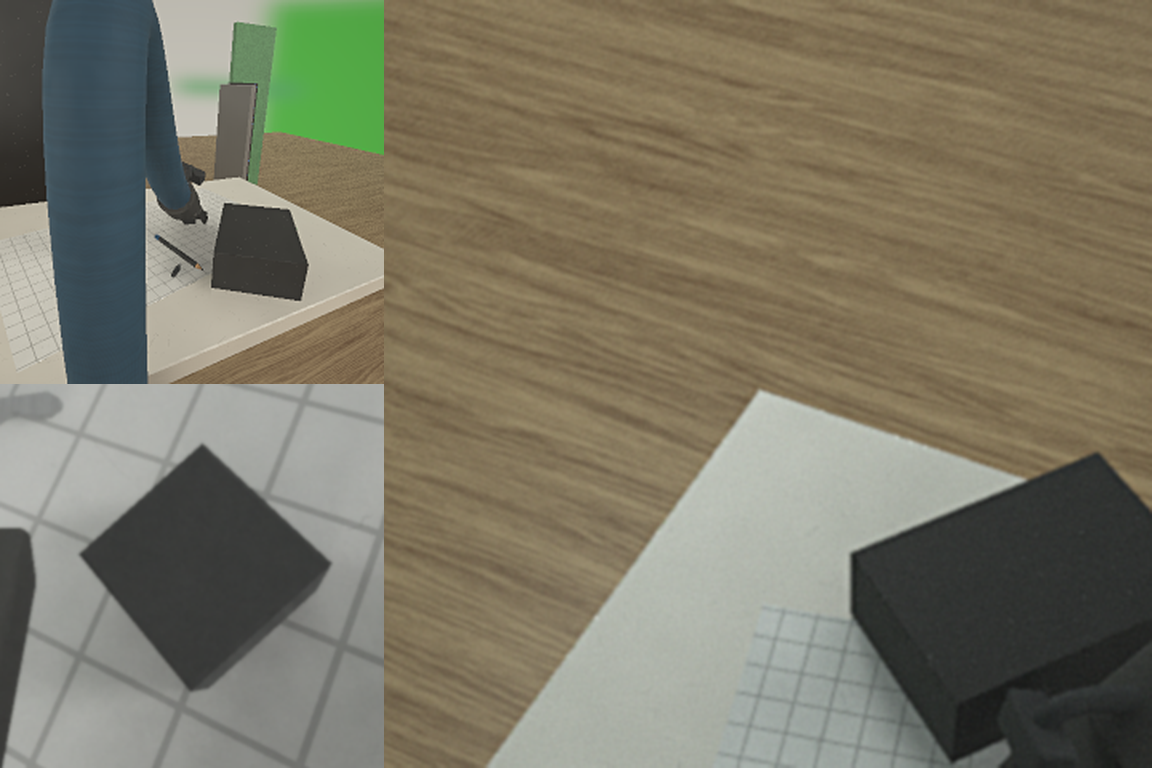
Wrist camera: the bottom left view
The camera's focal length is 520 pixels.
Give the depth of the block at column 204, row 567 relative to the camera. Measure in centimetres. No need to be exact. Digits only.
8
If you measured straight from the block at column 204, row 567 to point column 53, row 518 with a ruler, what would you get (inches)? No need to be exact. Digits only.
2
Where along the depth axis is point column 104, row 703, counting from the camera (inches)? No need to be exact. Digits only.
4
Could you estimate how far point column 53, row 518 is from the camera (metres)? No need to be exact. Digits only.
0.11
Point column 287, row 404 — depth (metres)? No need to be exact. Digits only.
0.11
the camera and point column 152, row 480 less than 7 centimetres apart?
no
